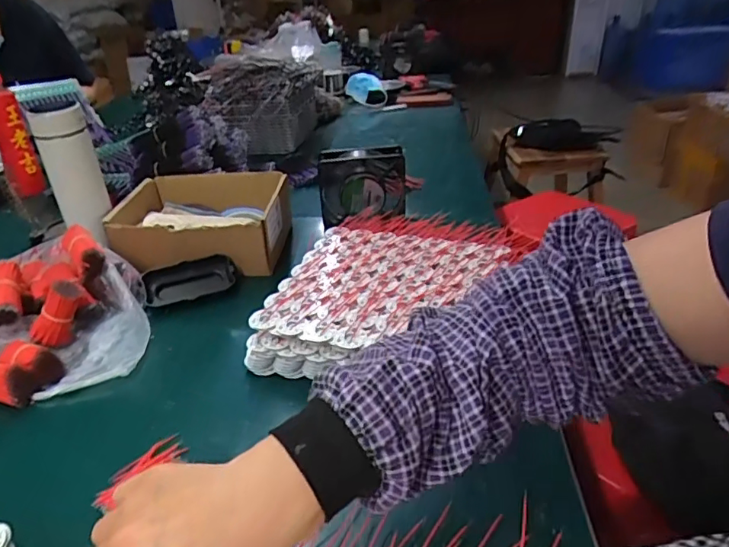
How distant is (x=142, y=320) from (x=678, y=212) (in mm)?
2635

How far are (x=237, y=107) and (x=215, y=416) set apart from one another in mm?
806

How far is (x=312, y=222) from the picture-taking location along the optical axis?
2.724 ft

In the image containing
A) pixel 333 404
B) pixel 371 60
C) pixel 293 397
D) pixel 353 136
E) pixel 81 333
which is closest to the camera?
pixel 333 404

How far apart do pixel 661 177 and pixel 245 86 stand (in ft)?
7.047

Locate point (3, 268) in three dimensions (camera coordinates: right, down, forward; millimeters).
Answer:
(-404, -6, 571)

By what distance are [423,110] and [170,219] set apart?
2.850 ft

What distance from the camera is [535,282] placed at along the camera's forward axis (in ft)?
1.092

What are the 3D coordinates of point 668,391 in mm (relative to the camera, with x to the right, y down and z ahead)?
(183, 72, 340)

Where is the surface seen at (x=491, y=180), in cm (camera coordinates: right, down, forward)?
(43.1, -31.9, 187.7)

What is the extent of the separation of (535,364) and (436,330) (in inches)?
2.44

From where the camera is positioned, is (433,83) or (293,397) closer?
(293,397)

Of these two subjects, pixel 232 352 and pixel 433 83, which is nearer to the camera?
pixel 232 352

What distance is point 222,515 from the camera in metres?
0.269

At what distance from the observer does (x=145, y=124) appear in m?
1.378

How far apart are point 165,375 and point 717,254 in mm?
468

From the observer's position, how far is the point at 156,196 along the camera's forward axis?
793mm

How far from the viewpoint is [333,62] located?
1.802 metres

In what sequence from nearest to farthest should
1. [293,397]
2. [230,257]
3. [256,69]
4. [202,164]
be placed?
[293,397], [230,257], [202,164], [256,69]

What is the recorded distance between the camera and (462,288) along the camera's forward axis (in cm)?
55.8

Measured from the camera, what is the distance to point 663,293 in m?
0.298

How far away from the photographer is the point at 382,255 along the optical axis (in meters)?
0.622

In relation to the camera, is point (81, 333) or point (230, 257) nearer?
point (81, 333)
